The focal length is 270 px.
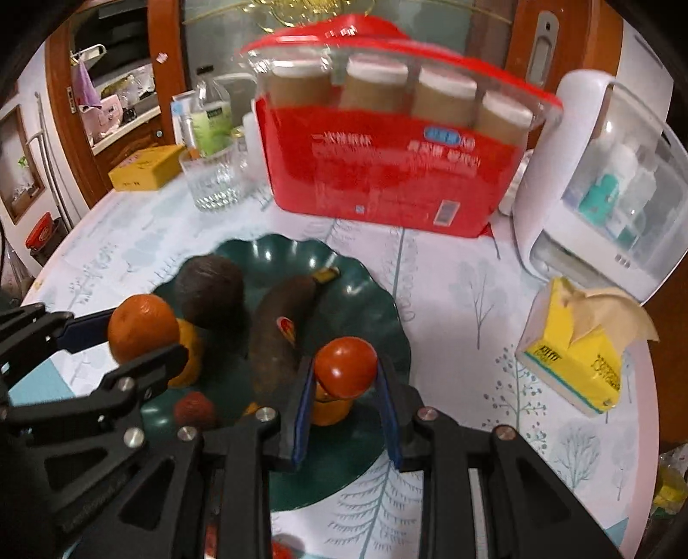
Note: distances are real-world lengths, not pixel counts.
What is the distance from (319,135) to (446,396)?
0.841 ft

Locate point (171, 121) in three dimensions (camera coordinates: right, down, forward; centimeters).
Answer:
(-40.0, -40.2, 40.4)

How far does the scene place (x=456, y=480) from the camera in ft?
0.162

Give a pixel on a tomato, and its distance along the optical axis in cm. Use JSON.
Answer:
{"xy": [345, 367], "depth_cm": 10.6}

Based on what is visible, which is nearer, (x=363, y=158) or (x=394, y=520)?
(x=394, y=520)

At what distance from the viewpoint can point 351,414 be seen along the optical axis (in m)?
0.175

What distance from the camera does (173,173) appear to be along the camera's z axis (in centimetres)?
37.6

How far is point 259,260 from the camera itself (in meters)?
0.246

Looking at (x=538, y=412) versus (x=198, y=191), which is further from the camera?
(x=198, y=191)

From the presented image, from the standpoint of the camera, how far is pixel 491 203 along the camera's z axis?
25.4 centimetres

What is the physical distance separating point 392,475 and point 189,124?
0.591 m

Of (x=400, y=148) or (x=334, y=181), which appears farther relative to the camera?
(x=334, y=181)

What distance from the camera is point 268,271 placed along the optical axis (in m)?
0.244

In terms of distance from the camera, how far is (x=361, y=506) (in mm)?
143

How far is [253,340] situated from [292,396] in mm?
86

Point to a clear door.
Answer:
(602, 181)

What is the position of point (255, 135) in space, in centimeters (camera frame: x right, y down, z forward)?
(-12.7, -22.8, 30.7)

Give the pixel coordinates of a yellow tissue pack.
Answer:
[576,348]

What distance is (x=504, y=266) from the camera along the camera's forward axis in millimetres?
285

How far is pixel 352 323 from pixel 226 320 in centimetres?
10.3
